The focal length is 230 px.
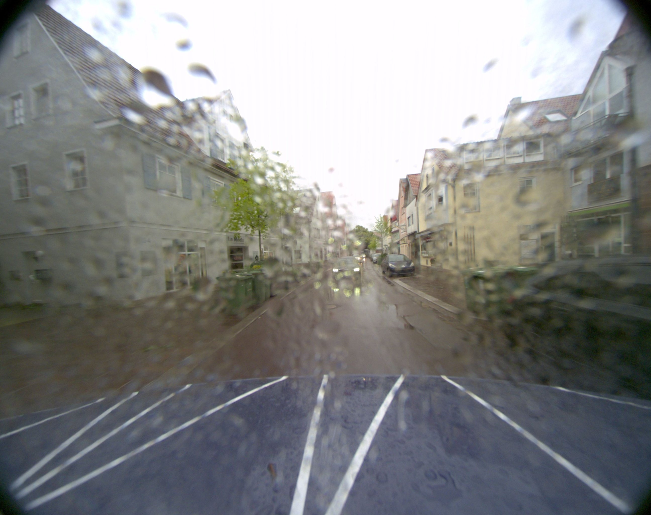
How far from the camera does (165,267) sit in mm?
9624

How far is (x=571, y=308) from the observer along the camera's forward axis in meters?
2.51

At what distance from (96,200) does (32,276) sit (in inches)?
202

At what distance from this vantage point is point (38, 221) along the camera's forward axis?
8.71 meters

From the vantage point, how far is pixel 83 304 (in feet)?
27.7

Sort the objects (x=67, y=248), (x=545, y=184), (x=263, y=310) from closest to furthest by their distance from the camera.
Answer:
1. (x=263, y=310)
2. (x=67, y=248)
3. (x=545, y=184)

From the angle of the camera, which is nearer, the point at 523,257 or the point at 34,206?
the point at 34,206

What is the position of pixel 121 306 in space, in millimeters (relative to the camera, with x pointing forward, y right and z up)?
(7919, -7121, -1607)

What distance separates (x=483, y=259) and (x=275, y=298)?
44.8 ft

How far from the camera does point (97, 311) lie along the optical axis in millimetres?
7737

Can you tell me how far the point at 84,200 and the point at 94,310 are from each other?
12.7ft

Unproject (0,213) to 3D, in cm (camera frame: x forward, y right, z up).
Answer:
(930, -1327, 189)

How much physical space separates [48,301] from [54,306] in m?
0.40

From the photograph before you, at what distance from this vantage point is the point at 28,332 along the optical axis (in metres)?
5.75

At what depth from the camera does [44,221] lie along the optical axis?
862cm

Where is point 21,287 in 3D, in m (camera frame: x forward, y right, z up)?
(9.30, -12.40, -1.12)

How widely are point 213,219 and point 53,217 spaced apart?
538cm

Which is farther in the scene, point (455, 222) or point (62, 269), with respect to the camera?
point (455, 222)

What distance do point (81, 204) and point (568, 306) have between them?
12.9 m

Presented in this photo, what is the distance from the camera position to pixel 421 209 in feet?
77.7

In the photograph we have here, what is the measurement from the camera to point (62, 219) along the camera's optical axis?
8364 mm

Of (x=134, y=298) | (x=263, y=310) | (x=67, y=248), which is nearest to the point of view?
(x=263, y=310)

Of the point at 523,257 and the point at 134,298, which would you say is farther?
the point at 523,257
